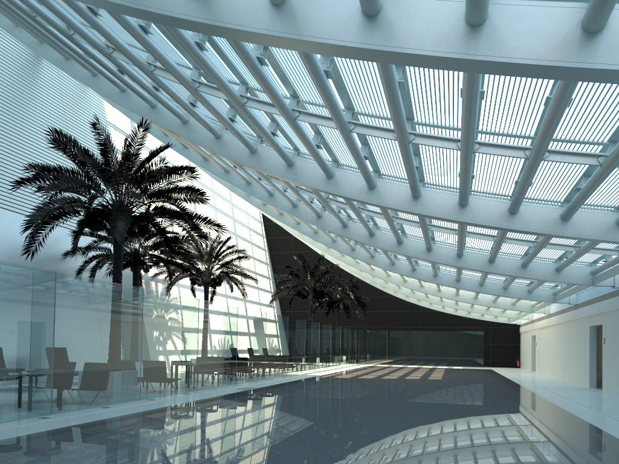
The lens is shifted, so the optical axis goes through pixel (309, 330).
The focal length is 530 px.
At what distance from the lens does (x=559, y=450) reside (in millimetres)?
7362

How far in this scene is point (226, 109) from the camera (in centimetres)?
1075

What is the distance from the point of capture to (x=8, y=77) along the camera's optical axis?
18.9 m

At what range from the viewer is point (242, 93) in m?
8.72

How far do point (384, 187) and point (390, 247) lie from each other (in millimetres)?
6104

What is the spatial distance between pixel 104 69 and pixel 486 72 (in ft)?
33.2

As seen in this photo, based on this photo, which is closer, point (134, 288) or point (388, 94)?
point (388, 94)

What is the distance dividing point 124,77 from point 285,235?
109ft

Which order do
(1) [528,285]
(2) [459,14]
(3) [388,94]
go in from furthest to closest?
(1) [528,285] > (3) [388,94] > (2) [459,14]

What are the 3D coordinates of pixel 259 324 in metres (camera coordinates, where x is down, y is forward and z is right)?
(-0.20, 19.91, -1.91)

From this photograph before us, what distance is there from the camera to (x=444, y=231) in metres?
13.8

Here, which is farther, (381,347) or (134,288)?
(381,347)

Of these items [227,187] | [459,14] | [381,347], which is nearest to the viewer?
[459,14]

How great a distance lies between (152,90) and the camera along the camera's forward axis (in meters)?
10.8

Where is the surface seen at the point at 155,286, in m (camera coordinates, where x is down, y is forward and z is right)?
(-2.10, 25.57, -7.46)

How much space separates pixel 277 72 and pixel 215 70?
91cm

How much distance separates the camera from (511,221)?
10.3 m

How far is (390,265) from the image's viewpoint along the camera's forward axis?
23091mm

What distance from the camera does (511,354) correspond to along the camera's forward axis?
129 ft

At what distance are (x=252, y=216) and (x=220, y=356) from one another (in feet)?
90.8

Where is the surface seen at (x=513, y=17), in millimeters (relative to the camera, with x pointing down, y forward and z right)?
(-2717, 4576, 1771)

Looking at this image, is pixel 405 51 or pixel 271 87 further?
pixel 271 87

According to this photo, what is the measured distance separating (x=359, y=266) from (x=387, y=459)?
23.7m
